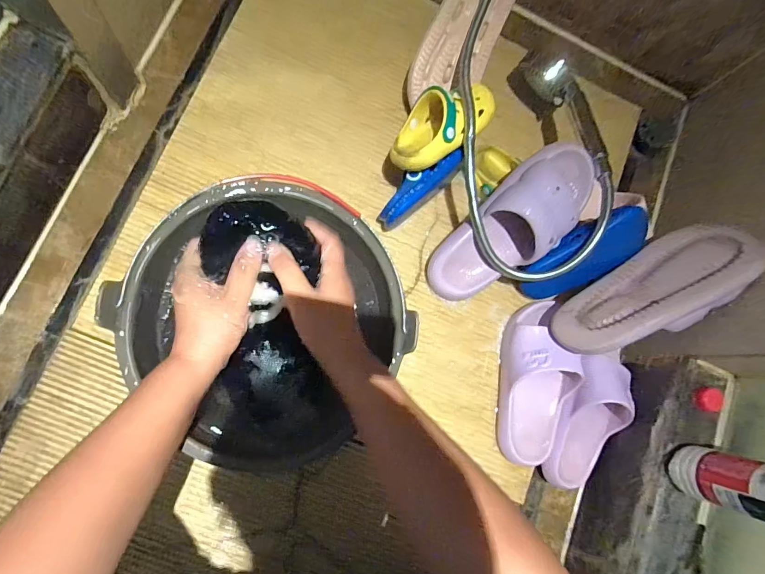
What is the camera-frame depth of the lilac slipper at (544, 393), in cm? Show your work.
Edges: (542, 299), (533, 467)
Actual size parallel to the image plane ≈ 24.6 cm
Size in the image = sqrt((542 - 533)^2 + (467 - 299)^2) = 168 px
Focal length ≈ 370 px
Distance from the camera = focal length * actual size / size in the image = 370 * 24.6 / 168 = 54.2 cm
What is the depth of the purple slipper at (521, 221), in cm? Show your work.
Edges: (443, 299), (588, 154)
Actual size parallel to the image plane ≈ 28.7 cm
Size in the image = sqrt((588 - 443)^2 + (299 - 154)^2) = 205 px
Distance from the camera = focal length * actual size / size in the image = 370 * 28.7 / 205 = 51.8 cm
